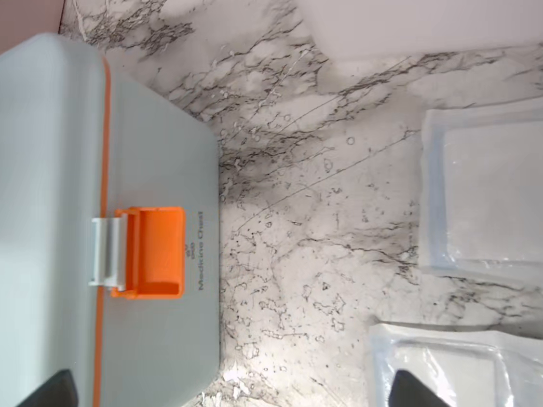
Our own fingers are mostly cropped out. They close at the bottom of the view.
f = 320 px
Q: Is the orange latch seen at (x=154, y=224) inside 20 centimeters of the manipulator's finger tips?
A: yep
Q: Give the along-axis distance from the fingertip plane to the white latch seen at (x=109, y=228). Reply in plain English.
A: 8.0 centimeters or so.
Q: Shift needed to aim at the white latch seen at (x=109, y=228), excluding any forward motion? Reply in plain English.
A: The offset is 6.5 centimeters to the left and 0.6 centimeters up.
